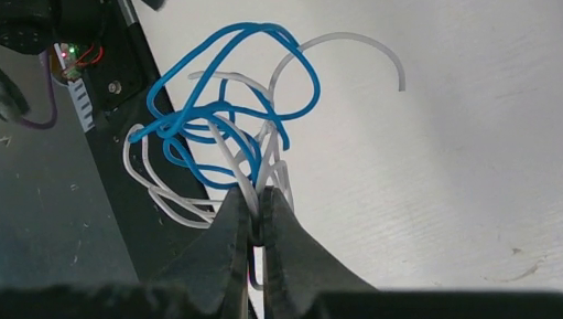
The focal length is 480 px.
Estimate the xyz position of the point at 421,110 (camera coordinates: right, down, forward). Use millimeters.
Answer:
(101, -36, 350)

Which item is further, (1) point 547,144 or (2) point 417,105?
(2) point 417,105

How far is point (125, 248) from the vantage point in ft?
1.73

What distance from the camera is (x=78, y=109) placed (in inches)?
20.91

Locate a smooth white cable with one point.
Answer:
(346,35)

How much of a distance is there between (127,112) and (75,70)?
0.281ft

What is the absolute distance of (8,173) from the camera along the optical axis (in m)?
0.62

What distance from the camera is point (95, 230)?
0.55 meters

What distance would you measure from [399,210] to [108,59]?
32.9 cm

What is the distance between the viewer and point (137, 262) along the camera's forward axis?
1.705ft

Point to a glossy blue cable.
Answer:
(218,129)

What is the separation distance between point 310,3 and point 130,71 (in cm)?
20.5

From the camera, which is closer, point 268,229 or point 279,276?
point 279,276

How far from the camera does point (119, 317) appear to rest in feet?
0.10

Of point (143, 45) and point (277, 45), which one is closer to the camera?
point (277, 45)

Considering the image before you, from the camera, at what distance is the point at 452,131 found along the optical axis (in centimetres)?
34.1

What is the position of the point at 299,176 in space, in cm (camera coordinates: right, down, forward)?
(1.4, 1.4, 40.6)

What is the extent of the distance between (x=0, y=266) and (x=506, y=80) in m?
0.68

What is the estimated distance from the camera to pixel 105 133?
514 mm
